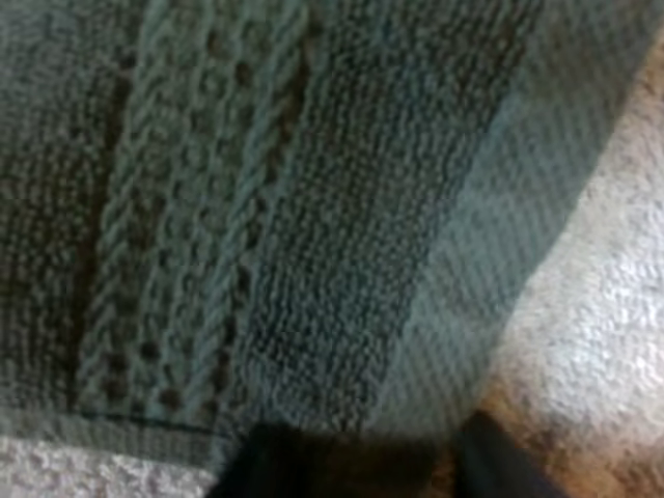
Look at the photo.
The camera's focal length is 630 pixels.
> I'd like to know the distance between the towel at [259, 208] and point [328, 449]. Use mm. (Use 'None' if it's out of view.)
Somewhere around 39 mm.
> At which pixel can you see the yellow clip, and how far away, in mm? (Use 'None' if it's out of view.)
None
